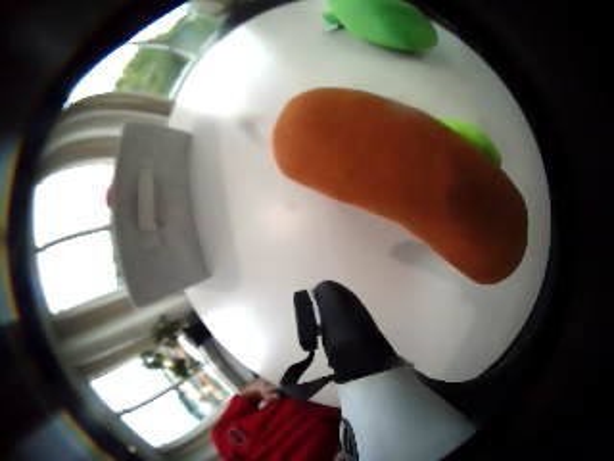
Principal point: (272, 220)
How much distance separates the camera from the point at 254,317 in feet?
0.703

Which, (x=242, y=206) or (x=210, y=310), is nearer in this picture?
(x=242, y=206)

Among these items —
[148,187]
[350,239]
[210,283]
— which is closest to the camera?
[350,239]

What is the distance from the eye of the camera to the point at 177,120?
31.1 centimetres

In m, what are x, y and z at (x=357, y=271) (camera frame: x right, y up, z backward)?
(0.082, -0.050, -0.128)

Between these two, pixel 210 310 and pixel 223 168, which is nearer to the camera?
pixel 223 168

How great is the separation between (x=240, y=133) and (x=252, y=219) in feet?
0.405

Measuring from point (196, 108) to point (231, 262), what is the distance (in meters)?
0.330

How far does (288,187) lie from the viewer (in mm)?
159

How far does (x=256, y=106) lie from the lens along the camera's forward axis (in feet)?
0.553

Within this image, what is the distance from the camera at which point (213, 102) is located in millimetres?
218

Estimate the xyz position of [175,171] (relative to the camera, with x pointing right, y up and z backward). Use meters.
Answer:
(-0.171, 0.086, -0.224)

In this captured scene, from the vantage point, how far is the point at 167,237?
0.202 m

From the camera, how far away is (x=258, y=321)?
210 millimetres

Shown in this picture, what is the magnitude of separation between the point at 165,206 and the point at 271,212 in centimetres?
17.5

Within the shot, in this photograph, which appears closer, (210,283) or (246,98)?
(246,98)

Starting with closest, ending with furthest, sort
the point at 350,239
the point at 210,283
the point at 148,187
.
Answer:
1. the point at 350,239
2. the point at 148,187
3. the point at 210,283

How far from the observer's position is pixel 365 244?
0.401 ft

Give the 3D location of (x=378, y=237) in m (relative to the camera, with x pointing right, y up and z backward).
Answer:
(0.095, -0.015, -0.115)

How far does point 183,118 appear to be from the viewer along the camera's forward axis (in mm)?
290

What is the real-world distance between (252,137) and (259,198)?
3.28 inches

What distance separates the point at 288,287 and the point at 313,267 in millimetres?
44

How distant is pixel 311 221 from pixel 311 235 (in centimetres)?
1.4
